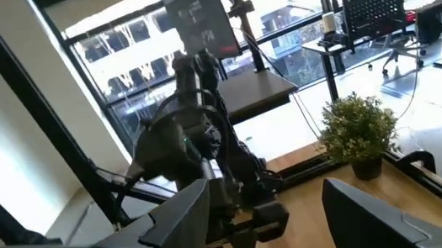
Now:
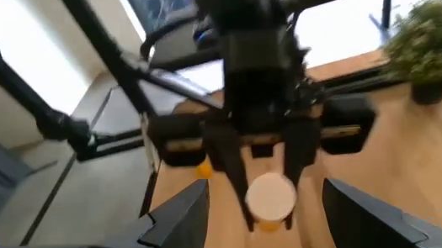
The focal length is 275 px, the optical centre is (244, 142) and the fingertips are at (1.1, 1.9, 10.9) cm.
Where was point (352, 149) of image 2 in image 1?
[277, 235]
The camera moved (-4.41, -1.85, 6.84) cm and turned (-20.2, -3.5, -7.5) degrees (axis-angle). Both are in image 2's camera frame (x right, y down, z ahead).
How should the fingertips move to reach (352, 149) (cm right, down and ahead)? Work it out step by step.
Same point in image 1: (277, 235)
Lens distortion: small
Without the rotation = (277, 235) rotated by (20.2, 3.5, 7.5) degrees = (286, 140)
Disparity in x = 286 - 352 = -66 px
Pixels from centre = 286 - 244 = 42 px
Depth = (focal length * move right - pixels from centre * move ahead) / disparity = (275 * (-4.41) - 42 * 6.84) / (-66) = (-1212.75 - 287.28) / (-66) = -1500.03 / (-66) = 22.7 cm
Right of the camera = (x - centre x) * depth / focal length = (352 - 244) * 22.7 / 275 = 8.9 cm
Down from the camera = (y - centre y) * depth / focal length = (149 - 142) * 22.7 / 275 = 0.6 cm
Offset = (right, down, depth) - fingertips = (8.9, 0.6, 22.7) - (1.1, 1.9, 10.9) = (7.8, -1.3, 11.8) cm
Between the fingers? no
